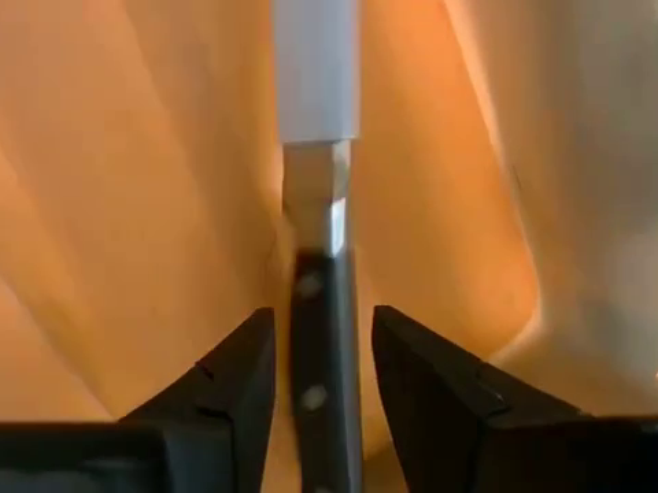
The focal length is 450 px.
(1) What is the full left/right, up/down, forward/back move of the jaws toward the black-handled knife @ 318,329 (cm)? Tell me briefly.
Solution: It needs 0.3 cm to the left, 0.6 cm down and 0.7 cm forward.
